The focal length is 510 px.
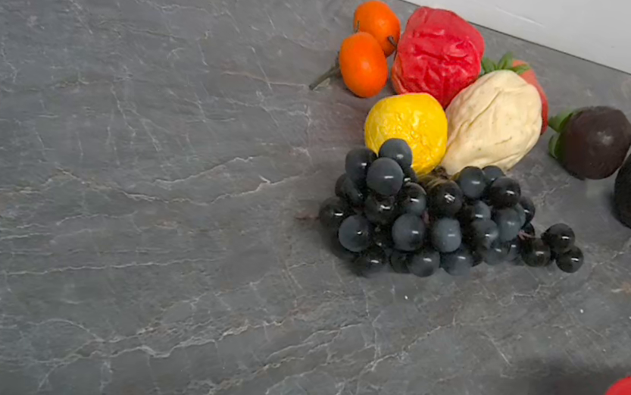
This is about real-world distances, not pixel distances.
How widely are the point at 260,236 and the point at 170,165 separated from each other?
6.3 centimetres

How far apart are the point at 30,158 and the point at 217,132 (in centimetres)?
9.8

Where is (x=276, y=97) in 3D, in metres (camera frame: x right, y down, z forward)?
(-0.024, -0.064, 0.367)

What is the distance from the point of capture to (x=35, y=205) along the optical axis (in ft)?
0.85

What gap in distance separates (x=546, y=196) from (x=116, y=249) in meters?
0.32

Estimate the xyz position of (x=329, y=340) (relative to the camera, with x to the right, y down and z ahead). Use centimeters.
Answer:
(0.8, 6.9, 25.7)

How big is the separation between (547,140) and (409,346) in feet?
0.93

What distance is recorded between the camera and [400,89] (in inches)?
15.84

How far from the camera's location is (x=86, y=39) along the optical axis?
0.34 meters

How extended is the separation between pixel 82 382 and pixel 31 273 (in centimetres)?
5.4

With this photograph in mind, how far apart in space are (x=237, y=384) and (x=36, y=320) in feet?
0.28

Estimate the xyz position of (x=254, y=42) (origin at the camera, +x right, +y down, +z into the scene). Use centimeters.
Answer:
(-4.2, -10.7, 40.0)

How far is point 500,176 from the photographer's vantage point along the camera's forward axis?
29.7 centimetres

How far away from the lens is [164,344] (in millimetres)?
234

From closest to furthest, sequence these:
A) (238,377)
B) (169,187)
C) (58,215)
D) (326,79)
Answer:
(238,377)
(58,215)
(169,187)
(326,79)

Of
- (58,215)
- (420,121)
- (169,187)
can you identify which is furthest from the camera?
(420,121)

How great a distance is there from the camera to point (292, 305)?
0.866 feet

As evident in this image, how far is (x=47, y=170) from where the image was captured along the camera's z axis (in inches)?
10.82

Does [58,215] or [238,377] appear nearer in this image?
[238,377]

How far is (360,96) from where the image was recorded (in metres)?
0.39

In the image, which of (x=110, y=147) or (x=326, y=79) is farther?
(x=326, y=79)

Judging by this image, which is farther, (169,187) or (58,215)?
(169,187)

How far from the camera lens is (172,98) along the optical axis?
1.098 ft
